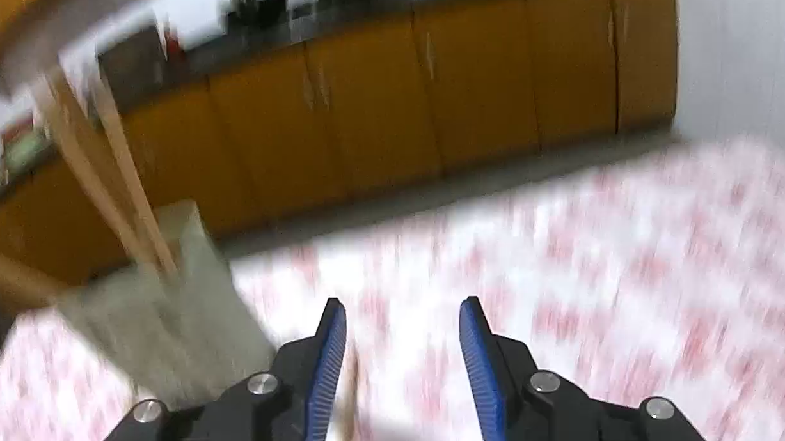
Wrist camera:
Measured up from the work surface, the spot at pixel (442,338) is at 0.0 centimeters.
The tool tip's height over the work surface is 14.4 centimeters.
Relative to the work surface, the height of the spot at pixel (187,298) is 12.4 centimeters.
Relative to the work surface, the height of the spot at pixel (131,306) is 12.9 centimeters.
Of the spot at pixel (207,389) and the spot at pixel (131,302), the spot at pixel (207,389) is lower.
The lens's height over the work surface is 24.6 centimeters.
